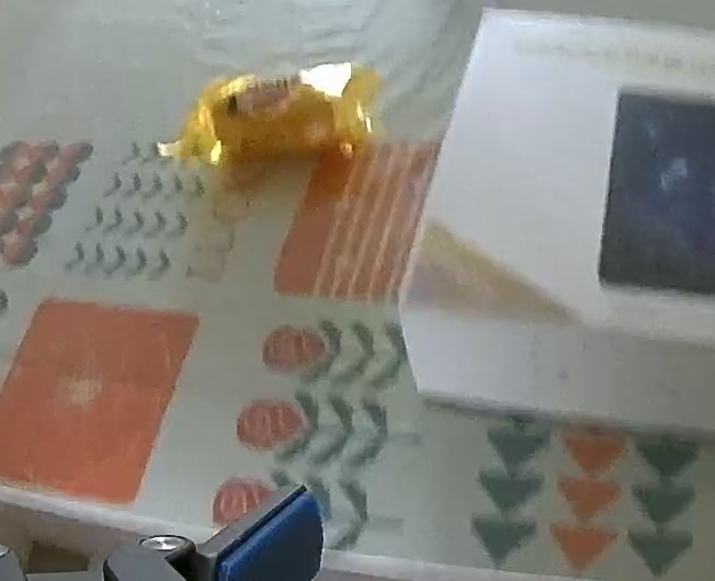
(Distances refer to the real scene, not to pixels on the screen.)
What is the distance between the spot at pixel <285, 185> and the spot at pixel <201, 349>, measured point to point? 10.4 cm
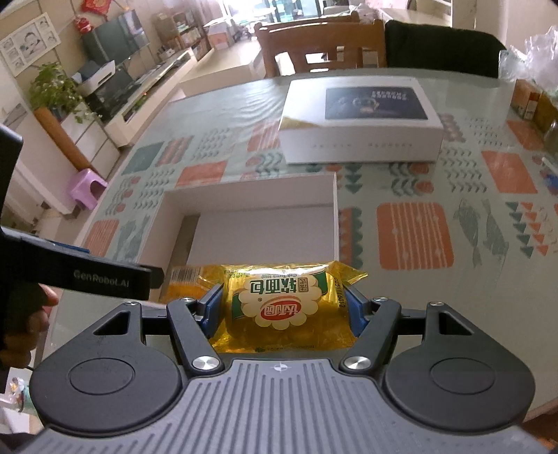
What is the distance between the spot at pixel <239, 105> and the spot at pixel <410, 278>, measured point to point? 54.3 cm
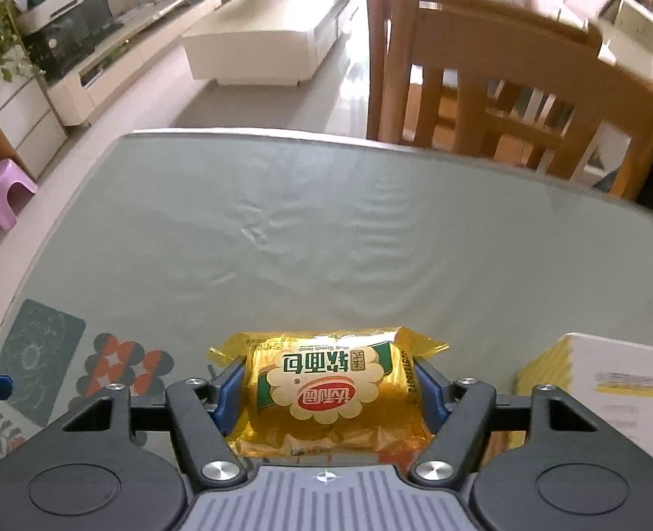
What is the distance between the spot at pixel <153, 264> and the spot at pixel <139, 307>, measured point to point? 4.1 cm
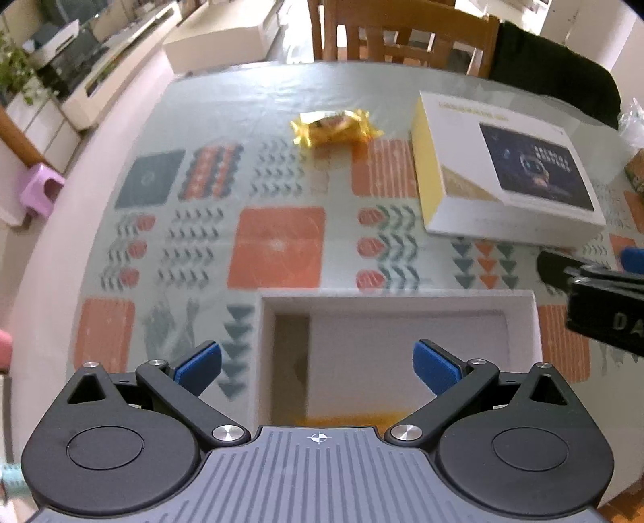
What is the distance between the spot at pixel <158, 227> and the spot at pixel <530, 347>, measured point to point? 44.3 cm
